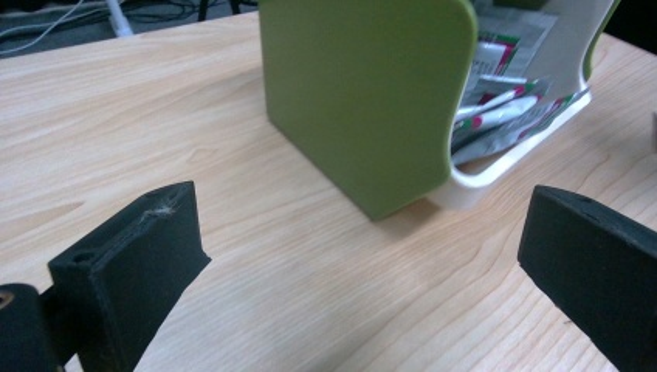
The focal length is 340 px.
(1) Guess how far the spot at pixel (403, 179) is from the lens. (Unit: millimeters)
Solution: 160 mm
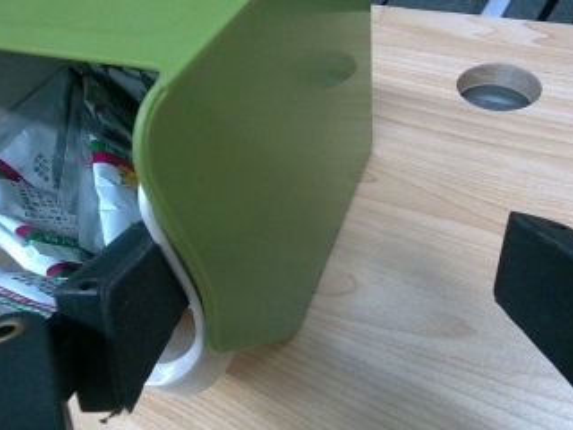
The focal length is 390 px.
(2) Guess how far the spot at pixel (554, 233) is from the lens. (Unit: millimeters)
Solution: 78 mm
